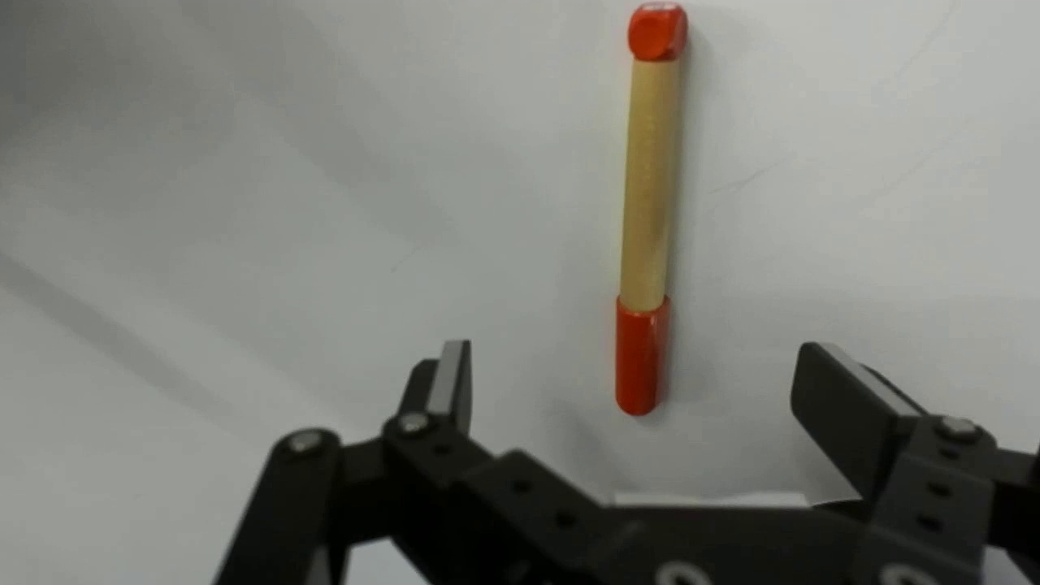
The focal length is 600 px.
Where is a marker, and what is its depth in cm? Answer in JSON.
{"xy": [655, 25], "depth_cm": 13.7}
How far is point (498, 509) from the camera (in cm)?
8.6
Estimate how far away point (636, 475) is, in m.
0.244
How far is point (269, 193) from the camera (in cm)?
18.8
